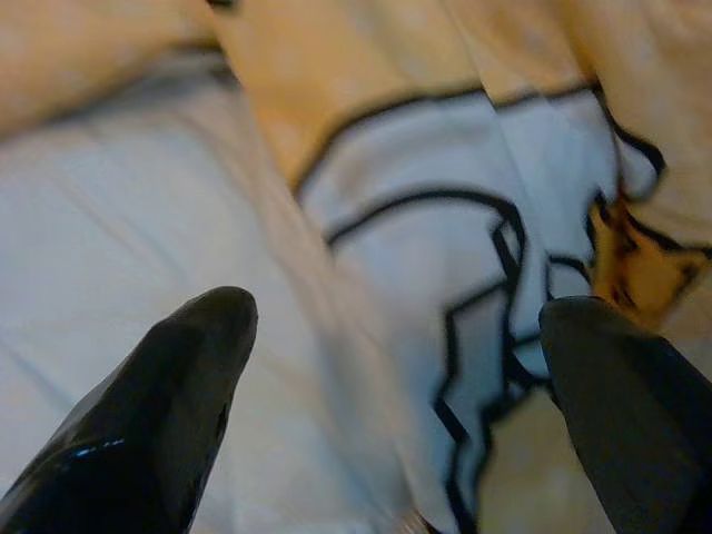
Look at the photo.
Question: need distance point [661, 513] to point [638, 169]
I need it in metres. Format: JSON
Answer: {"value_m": 0.175}

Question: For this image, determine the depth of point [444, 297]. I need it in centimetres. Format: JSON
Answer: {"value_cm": 14.0}

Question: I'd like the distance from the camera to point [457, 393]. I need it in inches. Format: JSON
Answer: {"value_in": 5.7}

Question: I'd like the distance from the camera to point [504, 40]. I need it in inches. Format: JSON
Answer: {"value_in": 6.8}

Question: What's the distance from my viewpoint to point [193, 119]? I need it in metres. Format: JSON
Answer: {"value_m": 0.188}

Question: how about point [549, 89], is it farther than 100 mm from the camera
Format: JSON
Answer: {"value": true}

